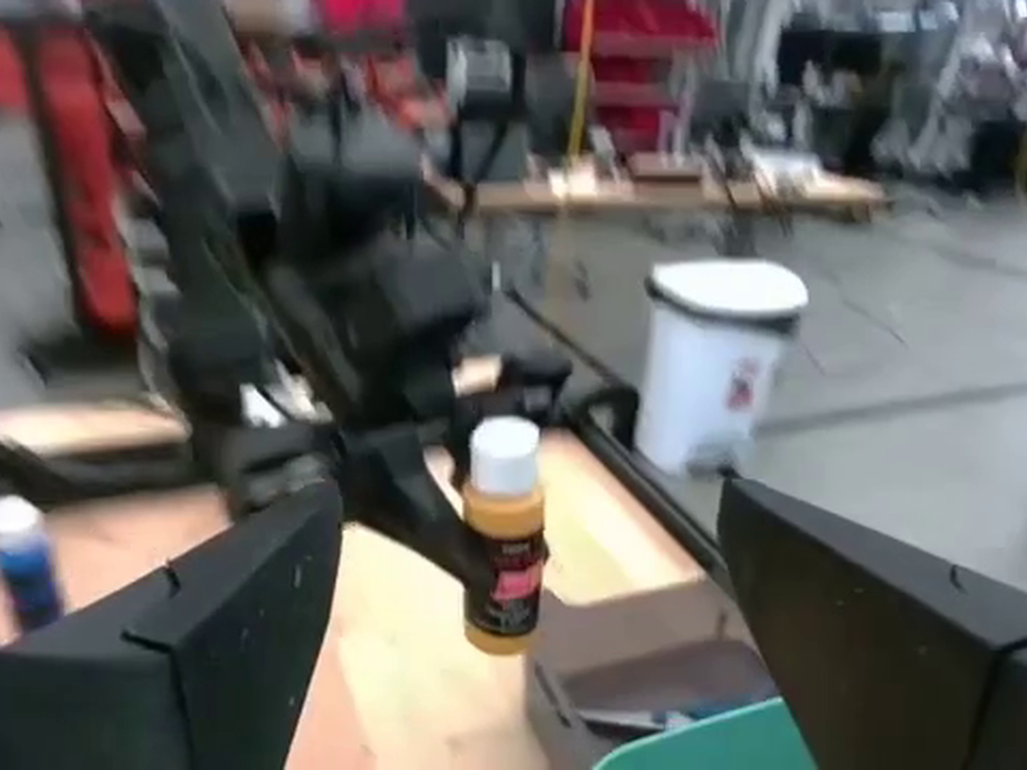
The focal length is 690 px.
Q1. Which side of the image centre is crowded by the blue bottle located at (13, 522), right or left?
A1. left

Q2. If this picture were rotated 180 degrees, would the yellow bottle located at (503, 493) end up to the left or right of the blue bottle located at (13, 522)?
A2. left

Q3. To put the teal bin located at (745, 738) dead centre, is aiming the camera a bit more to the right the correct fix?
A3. yes

